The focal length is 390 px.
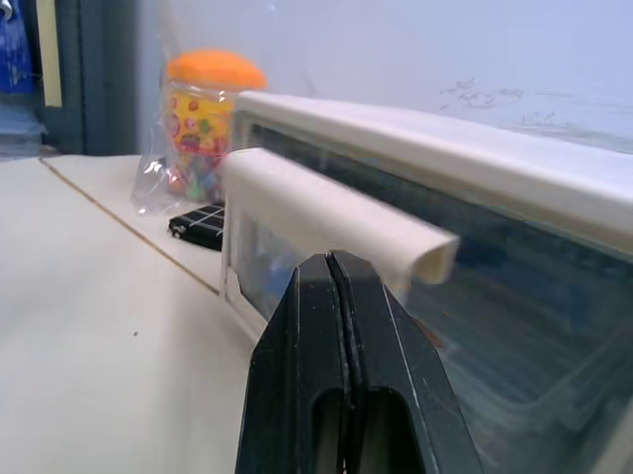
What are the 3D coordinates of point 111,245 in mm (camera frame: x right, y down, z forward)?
(-237, 11, 458)

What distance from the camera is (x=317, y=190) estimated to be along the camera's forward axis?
0.553ft

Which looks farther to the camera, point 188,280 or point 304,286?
point 188,280

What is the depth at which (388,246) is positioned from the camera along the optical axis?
122 mm

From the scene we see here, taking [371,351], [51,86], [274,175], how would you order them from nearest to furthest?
[371,351], [274,175], [51,86]

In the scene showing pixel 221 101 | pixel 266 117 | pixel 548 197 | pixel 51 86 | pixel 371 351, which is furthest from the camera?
pixel 51 86

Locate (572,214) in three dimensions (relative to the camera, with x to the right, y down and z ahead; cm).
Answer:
(8.2, -0.7, 12.1)

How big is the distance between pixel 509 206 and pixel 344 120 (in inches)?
3.58

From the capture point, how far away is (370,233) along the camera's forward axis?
0.13 meters

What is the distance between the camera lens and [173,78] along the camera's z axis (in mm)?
538

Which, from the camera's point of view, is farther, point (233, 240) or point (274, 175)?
point (233, 240)

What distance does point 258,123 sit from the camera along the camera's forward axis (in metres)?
0.28

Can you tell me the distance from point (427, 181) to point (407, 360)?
0.380ft

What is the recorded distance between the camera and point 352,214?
0.469 feet

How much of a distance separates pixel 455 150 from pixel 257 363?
122mm

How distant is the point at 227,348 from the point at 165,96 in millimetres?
402

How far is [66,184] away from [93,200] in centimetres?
9.7

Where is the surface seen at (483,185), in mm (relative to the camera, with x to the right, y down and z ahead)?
(62, -19, 142)

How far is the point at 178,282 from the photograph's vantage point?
398mm

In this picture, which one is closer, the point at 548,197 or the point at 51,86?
the point at 548,197

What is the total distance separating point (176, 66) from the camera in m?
0.53

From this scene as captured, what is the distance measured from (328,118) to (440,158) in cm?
7.0

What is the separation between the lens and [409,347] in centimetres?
6.4
